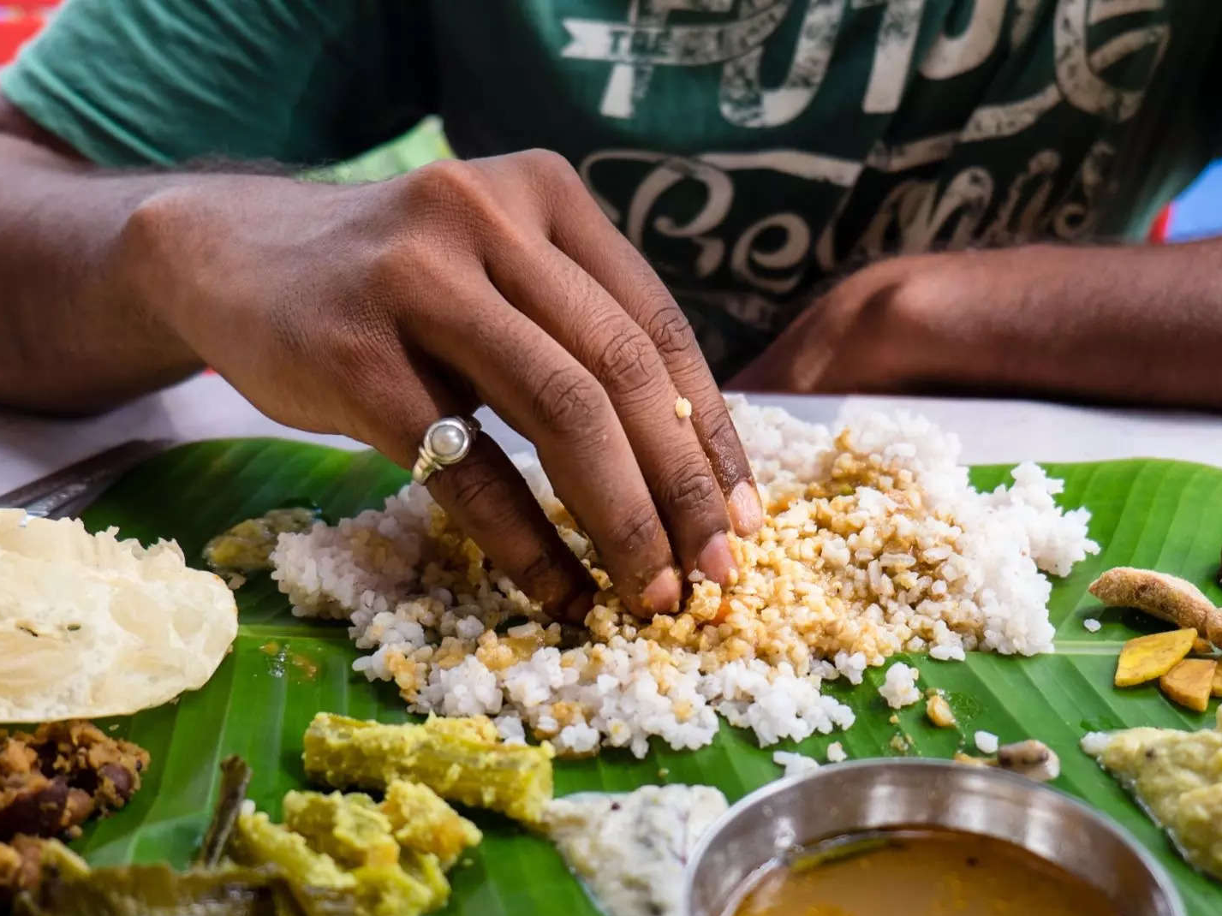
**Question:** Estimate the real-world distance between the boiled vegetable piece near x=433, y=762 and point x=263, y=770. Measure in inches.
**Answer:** 1.9 inches

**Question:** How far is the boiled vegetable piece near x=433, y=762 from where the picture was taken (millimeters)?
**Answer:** 362 millimeters

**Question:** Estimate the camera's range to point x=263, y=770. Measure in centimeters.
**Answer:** 37.5 centimeters

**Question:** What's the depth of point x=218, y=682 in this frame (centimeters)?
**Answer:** 40.7 centimeters

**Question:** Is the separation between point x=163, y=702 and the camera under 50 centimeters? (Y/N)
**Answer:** Y

